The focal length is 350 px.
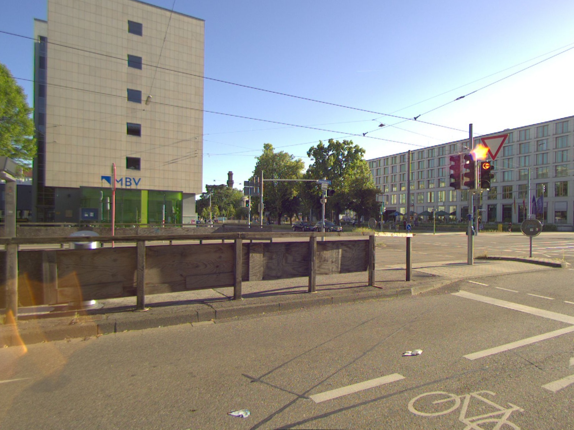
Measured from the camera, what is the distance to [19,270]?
15.2 feet

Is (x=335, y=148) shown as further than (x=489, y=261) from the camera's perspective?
Yes

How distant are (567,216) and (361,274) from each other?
83.1 metres

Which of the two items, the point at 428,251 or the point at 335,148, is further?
the point at 335,148

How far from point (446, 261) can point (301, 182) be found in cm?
5854

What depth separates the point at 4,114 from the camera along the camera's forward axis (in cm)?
2807

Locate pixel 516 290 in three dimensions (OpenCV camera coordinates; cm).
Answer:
(488, 154, 719)

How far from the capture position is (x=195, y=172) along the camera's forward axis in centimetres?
3964

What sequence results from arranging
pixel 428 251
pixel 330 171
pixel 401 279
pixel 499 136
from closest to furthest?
pixel 401 279 < pixel 499 136 < pixel 428 251 < pixel 330 171

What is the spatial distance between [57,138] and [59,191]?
184 inches

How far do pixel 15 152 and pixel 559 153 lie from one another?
295ft

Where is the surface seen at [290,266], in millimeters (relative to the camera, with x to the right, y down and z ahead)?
(68, 886, 6339)

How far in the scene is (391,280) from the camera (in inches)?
297

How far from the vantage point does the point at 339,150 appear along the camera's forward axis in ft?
217

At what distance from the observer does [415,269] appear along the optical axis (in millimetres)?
9345

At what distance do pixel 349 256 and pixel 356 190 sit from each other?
5262cm

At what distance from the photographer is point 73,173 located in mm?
34623

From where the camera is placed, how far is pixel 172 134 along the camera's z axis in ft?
126

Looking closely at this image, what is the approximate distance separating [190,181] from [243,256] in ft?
115

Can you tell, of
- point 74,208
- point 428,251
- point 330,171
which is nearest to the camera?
point 428,251

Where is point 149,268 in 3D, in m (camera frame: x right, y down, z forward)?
(-2.00, 0.75, 5.29)

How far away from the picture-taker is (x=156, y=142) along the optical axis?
37857mm

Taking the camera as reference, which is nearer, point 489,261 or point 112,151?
point 489,261
